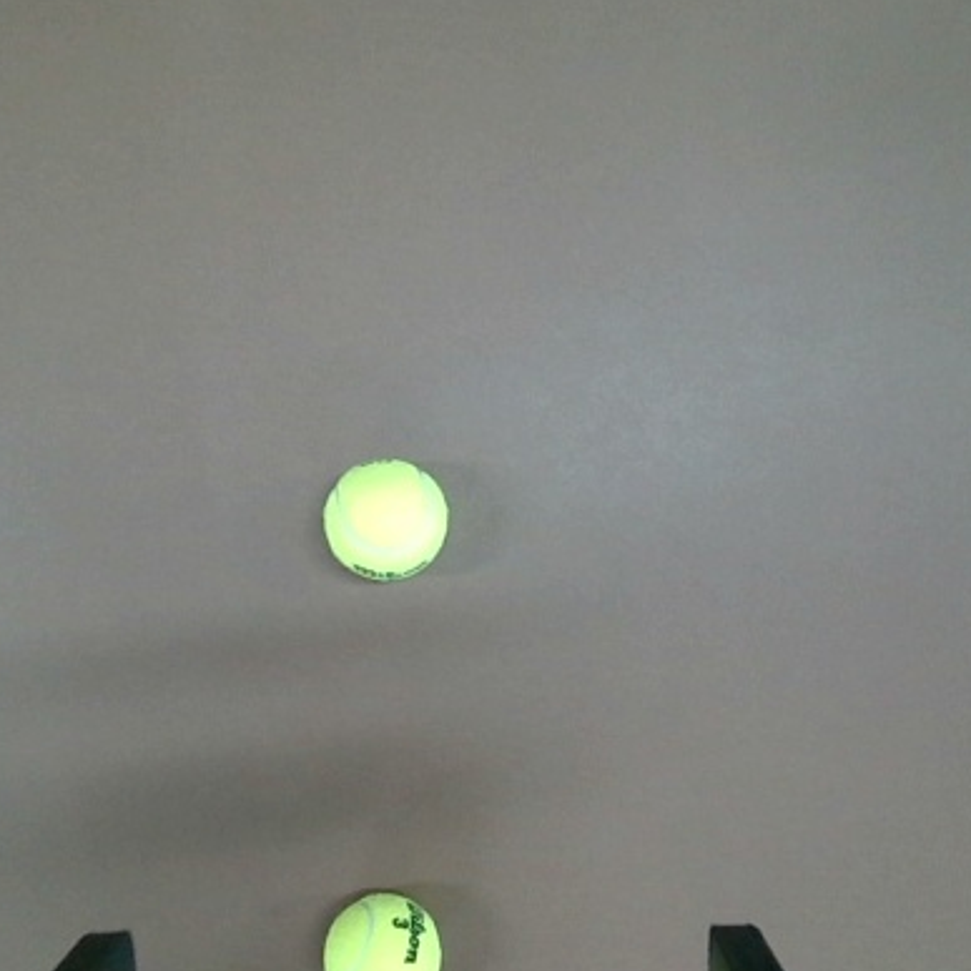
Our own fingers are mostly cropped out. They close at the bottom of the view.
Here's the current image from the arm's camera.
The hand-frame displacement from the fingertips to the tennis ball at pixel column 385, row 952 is 43 mm left, 183 mm down and 355 mm forward.
